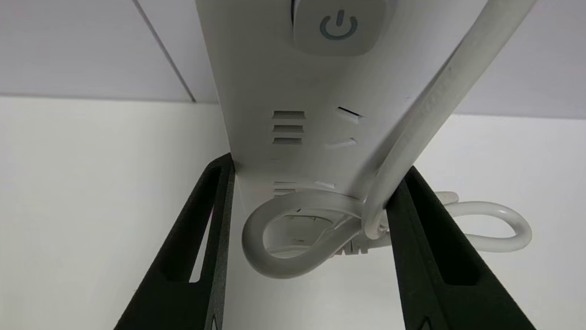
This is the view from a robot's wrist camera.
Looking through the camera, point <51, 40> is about 10.9 in away.
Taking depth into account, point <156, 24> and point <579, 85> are 12.4 in apart.
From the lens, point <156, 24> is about 9.9 in away.
